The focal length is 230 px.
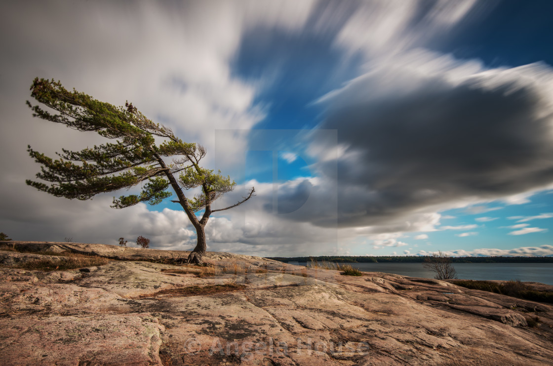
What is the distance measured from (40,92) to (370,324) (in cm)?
1690

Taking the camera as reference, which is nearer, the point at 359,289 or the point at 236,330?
the point at 236,330

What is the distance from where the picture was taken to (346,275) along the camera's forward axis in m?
12.4

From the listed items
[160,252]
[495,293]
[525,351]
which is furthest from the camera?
[160,252]

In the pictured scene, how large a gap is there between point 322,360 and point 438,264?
35.5 meters

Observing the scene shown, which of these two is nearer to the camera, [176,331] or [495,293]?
[176,331]

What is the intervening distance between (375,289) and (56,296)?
10199mm

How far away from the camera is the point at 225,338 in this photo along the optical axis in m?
3.87

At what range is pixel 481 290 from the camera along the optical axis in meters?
12.0

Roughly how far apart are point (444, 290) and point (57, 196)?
65.2 feet

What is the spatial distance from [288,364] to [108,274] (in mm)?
7082

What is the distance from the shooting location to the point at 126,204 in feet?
43.6

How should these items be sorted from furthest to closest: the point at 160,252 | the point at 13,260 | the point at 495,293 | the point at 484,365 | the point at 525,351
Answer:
the point at 160,252 → the point at 495,293 → the point at 13,260 → the point at 525,351 → the point at 484,365

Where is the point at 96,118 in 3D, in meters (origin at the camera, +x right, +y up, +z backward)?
(-9.82, 3.49, -12.49)

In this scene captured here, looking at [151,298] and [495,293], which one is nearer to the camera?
[151,298]

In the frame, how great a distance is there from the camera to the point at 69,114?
41.1 feet

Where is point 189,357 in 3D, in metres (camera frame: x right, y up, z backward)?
(-1.23, -2.46, -3.24)

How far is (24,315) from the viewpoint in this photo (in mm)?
4094

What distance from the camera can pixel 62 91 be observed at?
1230cm

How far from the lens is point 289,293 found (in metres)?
7.15

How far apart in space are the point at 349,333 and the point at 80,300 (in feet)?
19.4

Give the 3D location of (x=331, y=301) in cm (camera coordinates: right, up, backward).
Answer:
(166, -360, -698)

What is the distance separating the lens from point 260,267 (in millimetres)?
13984
